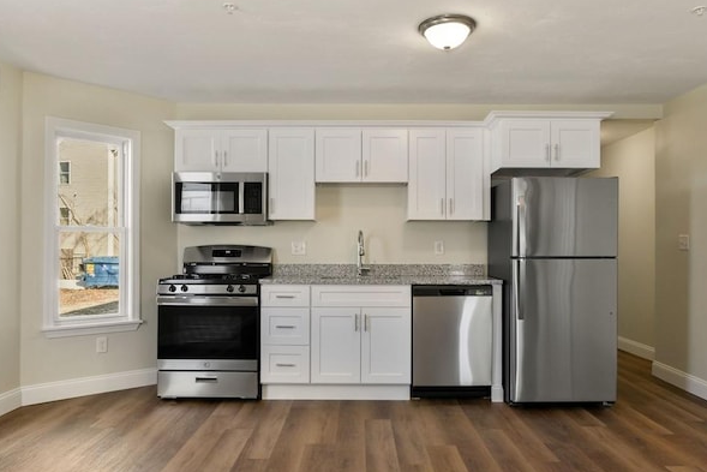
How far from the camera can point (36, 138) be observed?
336 cm

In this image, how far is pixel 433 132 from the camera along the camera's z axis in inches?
146

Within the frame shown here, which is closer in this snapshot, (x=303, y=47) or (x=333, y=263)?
(x=303, y=47)

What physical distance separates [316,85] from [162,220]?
1786 millimetres

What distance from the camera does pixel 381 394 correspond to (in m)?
3.40

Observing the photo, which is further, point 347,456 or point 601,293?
point 601,293

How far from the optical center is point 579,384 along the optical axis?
3.18 m

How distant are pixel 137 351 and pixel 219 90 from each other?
231 centimetres

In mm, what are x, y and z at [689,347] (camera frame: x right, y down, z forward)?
(2789, 927, 3575)

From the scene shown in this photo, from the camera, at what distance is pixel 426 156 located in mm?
3690

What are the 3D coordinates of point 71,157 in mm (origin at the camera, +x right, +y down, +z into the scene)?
(-2280, -630, 3573)

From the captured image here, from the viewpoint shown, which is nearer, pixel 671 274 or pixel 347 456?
pixel 347 456

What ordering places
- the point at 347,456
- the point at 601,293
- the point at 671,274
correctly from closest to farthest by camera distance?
the point at 347,456 → the point at 601,293 → the point at 671,274

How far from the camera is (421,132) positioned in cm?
370

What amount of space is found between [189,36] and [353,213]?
1.92 metres

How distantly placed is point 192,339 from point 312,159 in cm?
173

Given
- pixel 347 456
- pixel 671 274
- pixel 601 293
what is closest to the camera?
pixel 347 456

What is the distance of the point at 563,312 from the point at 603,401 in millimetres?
720

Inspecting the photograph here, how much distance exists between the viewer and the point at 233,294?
3397 mm

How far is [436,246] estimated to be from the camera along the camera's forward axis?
399 centimetres

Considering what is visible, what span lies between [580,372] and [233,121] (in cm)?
334

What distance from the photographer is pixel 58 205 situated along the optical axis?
348cm

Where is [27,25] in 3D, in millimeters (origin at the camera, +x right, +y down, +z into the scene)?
(-1924, -1238, 2622)
